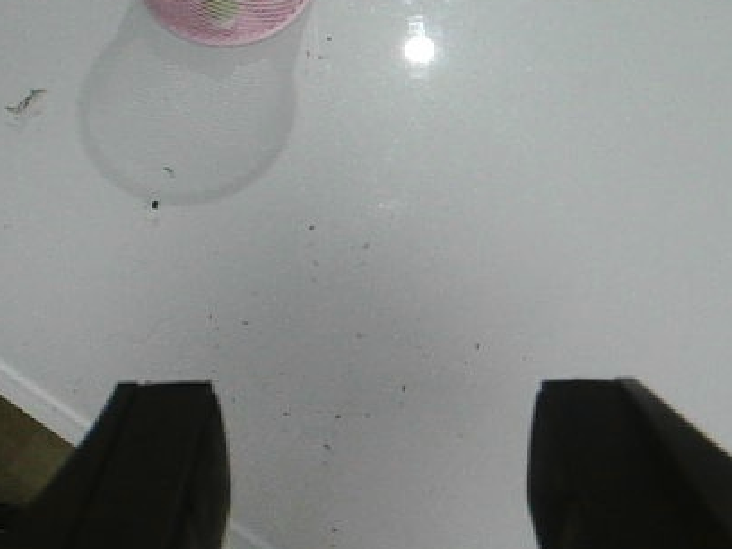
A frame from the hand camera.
the spot at pixel (359, 488) depth estimate: 0.331 metres
est. distance the spot at pixel (264, 501) to the spot at pixel (497, 497): 0.085 metres
the spot at pixel (497, 497) observed depth: 0.332 metres
depth to the spot at pixel (628, 287): 0.358 metres
range to the spot at pixel (598, 325): 0.353 metres
the spot at pixel (128, 237) distance from lens: 0.358 metres
camera range to the spot at pixel (368, 501): 0.330 metres
